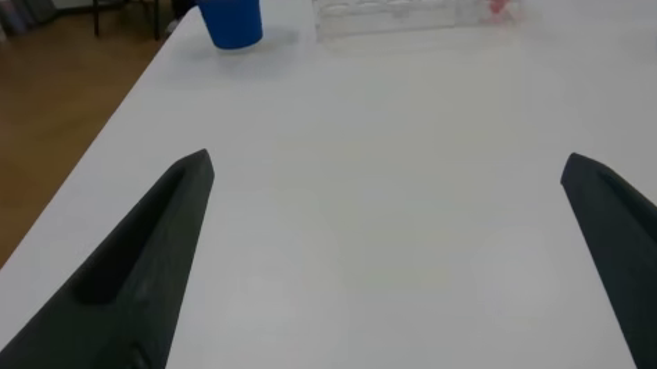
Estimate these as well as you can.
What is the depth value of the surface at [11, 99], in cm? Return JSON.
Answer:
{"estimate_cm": 211}
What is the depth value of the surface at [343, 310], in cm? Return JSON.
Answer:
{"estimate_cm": 25}
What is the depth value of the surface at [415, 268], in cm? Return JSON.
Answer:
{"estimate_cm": 27}
